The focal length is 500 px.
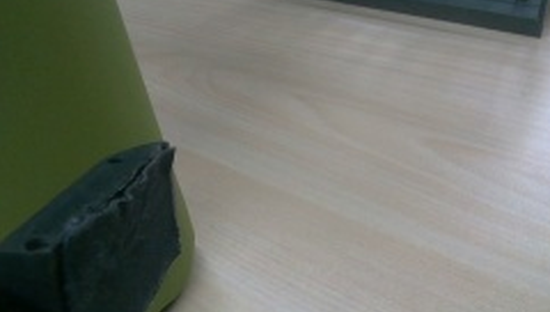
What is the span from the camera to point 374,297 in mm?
175

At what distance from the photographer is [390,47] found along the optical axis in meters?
0.33

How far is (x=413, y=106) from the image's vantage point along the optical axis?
266mm

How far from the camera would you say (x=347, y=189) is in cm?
22.1

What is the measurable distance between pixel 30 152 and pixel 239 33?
10.25 inches

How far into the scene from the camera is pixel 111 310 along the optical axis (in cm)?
7.4

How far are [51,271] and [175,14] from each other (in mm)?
382

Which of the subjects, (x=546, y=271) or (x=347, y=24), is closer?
(x=546, y=271)

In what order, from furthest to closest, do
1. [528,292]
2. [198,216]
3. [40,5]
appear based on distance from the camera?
[198,216] > [528,292] > [40,5]

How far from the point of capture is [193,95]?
30.7cm

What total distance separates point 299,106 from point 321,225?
0.308 feet

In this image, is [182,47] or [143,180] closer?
[143,180]

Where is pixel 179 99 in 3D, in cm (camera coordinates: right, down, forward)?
(-5.5, -3.4, 30.3)

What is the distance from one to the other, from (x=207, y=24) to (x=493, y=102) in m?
0.23

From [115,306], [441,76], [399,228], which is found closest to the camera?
[115,306]

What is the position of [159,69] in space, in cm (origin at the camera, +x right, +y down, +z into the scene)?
(-7.5, -5.7, 33.8)

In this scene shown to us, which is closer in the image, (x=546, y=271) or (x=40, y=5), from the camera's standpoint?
(x=40, y=5)

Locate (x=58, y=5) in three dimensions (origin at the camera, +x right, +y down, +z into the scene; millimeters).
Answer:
(-50, -35, 121)

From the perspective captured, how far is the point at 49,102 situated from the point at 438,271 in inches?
5.40

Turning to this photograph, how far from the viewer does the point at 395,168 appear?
0.23 m

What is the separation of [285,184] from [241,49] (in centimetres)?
15.1

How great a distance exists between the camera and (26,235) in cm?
6.6

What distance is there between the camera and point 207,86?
1.028 ft
